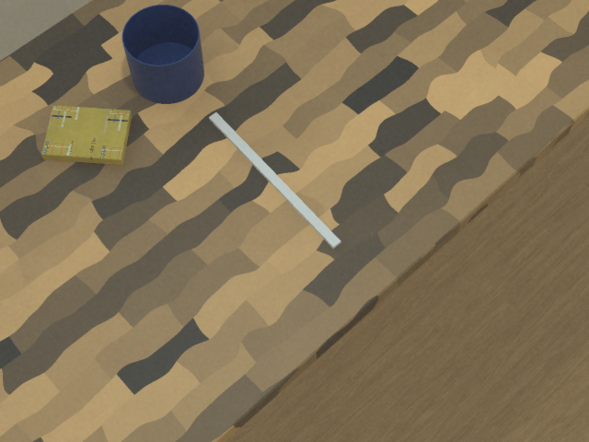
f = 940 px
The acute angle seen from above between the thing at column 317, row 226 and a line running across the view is 50 degrees.
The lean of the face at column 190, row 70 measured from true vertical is 0 degrees.
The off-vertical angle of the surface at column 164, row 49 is 90 degrees.
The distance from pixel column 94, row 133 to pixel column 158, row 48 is 0.143 m.
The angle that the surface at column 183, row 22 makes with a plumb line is 0 degrees.
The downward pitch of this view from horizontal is 63 degrees.
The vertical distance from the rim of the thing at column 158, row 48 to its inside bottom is 0.069 m.
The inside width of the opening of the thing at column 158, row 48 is 0.086 m.
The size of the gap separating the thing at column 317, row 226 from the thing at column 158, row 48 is 0.040 m.
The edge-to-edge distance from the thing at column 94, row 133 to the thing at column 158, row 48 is 0.028 m.
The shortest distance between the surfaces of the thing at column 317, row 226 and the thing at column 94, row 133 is 0.092 m.
